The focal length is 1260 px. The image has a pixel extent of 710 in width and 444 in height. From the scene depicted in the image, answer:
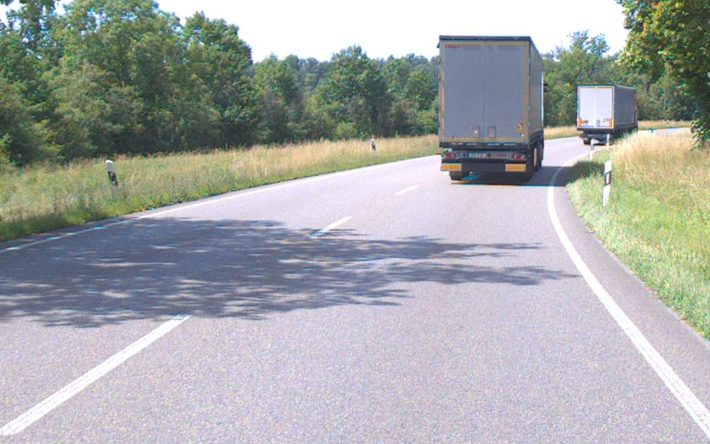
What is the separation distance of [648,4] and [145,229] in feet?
54.3

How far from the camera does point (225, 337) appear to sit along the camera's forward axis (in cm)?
951

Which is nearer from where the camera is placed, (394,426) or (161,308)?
(394,426)

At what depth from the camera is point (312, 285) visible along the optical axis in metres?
12.7

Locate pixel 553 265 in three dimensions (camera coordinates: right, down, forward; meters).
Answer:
(2.31, 0.49, 14.64)

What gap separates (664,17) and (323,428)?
26.4 meters

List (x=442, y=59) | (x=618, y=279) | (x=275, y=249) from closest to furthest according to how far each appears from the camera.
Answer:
(x=618, y=279) → (x=275, y=249) → (x=442, y=59)

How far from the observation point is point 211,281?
13007 millimetres

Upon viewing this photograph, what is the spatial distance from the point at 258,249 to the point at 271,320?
611 centimetres

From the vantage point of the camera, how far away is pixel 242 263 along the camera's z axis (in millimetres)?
14774

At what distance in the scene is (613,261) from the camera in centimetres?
1514

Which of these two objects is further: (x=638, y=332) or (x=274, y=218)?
(x=274, y=218)

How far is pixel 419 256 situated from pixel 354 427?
8.94 metres

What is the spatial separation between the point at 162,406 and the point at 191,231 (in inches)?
477

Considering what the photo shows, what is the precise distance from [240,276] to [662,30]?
65.8 feet

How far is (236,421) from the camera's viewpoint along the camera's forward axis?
6.83 metres

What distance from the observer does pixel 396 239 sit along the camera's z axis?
1804cm

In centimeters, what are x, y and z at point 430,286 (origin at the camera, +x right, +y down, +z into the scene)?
(76, 61, 1268)

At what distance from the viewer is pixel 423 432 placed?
6.59 meters

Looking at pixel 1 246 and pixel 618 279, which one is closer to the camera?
pixel 618 279

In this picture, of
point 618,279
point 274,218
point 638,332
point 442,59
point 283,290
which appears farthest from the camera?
point 442,59

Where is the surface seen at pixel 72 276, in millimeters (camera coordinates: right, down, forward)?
(-2933, 536, 13543)

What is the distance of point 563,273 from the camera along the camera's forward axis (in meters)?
13.8
